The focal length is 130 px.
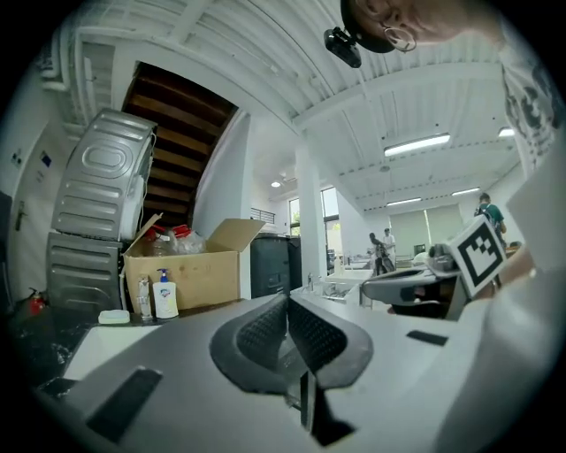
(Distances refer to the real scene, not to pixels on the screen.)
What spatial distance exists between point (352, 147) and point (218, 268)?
2.739 meters

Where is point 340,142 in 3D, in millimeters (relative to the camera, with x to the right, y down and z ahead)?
(987, -1475, 2023)

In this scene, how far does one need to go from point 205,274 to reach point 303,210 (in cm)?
135.1

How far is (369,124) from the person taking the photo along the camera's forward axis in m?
1.534

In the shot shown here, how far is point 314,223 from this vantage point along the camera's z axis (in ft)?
5.109

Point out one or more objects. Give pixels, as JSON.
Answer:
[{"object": "soap bottle", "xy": [163, 296]}]

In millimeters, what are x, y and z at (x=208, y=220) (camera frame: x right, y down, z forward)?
(-979, -75, 1591)

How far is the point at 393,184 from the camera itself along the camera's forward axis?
318.0 cm

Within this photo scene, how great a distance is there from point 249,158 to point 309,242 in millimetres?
1125

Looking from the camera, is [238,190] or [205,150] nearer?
[238,190]

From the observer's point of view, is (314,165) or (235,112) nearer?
(235,112)

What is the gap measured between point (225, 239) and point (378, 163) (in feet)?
10.661

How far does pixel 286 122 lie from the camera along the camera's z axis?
1.431m

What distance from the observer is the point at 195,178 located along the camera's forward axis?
1779 mm

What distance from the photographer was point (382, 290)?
0.147 m

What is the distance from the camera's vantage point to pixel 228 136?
64.41 inches

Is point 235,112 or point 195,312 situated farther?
point 235,112

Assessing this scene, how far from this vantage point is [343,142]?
2.014m
